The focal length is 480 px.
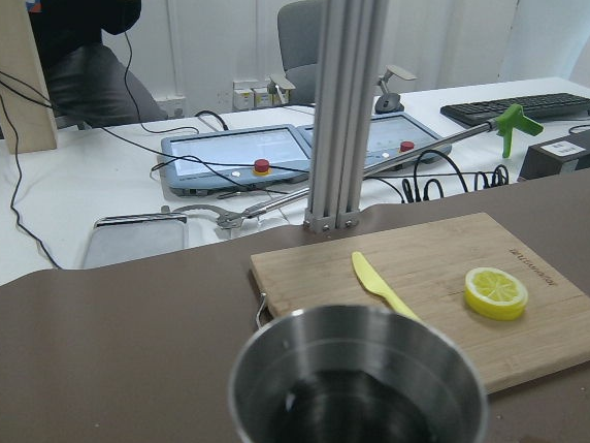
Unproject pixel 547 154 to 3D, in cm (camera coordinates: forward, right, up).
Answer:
(92.9, 48.9, 13.0)

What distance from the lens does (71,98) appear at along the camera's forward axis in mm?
1233

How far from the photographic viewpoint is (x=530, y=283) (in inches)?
20.74

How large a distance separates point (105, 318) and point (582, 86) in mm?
1661

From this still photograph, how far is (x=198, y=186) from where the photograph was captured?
873 millimetres

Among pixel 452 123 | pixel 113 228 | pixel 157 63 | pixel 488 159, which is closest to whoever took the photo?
pixel 113 228

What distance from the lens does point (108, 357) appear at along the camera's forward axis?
0.443m

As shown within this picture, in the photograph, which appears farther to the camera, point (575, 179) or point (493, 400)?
point (575, 179)

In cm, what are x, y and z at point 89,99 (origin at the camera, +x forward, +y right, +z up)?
(122.4, -52.0, 30.8)

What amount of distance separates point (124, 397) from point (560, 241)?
0.557 meters

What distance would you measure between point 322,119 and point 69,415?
1.238 ft

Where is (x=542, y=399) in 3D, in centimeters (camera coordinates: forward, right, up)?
(42.1, 22.0, -15.8)

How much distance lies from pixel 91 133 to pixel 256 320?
81.7 cm

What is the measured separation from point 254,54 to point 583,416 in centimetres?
228.9

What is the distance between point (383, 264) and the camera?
54.7cm

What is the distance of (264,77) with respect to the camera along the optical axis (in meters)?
2.501

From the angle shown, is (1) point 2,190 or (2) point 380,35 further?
(1) point 2,190

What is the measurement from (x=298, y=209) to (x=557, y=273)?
42.5cm

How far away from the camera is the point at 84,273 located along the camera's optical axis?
1.762 feet

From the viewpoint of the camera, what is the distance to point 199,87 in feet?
7.846

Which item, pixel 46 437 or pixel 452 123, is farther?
pixel 452 123

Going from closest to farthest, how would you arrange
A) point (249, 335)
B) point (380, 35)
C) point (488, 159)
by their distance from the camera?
1. point (249, 335)
2. point (380, 35)
3. point (488, 159)

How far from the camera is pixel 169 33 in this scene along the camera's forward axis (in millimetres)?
2209
